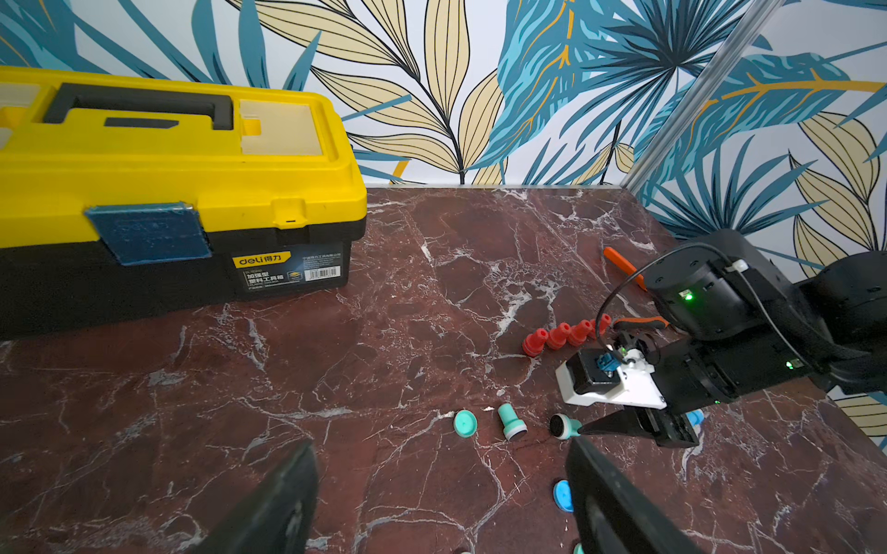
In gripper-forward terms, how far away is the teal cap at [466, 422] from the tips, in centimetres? Projected onto the approach axis, the distance from the fingertips to the teal cap at [466, 422] comes to 18.7 centimetres.
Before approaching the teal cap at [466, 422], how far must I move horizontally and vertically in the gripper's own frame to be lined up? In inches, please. Aligning the claw with the teal cap at [466, 422] in gripper coordinates takes 1.1 inches to the right and 8.5 inches down.
